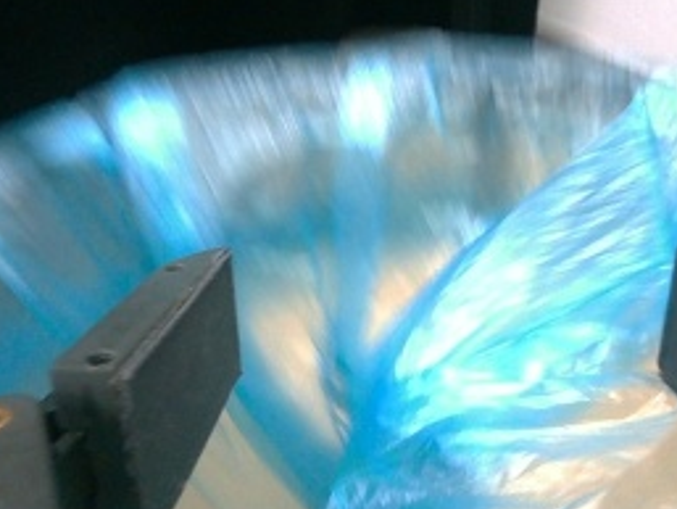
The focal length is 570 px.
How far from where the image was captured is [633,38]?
1.46 meters

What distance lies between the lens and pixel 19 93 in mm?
1214

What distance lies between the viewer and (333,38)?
1604 mm

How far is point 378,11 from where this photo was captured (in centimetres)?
165.1

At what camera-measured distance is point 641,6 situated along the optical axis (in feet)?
4.57

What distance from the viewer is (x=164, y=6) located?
128.0cm

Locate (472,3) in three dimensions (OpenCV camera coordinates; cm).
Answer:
(34.6, -64.4, 142.5)

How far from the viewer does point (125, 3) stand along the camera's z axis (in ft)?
4.04

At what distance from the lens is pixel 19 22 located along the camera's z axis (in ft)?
3.74

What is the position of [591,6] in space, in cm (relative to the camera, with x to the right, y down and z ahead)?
(70.9, -69.5, 151.7)

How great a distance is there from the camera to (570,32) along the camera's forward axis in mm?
1625
